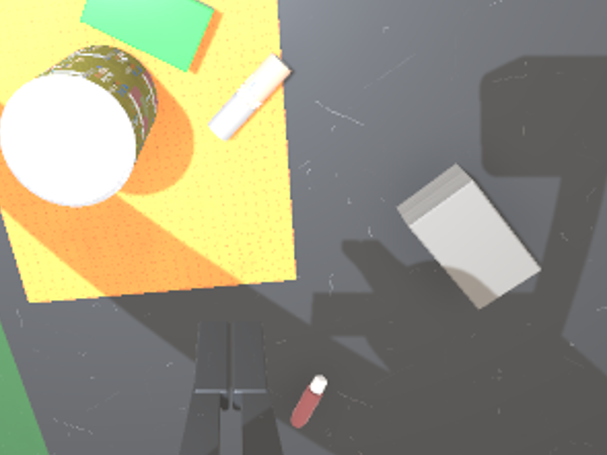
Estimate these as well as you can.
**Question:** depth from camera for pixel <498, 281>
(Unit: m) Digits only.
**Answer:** 0.456

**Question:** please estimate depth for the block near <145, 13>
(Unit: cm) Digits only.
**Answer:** 35.9

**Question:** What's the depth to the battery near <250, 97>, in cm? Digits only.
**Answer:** 39.4

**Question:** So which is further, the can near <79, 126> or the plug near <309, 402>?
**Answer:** plug

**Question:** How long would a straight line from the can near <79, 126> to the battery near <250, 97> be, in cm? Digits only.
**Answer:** 13.0

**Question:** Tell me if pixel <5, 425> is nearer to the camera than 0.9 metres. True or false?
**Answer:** false

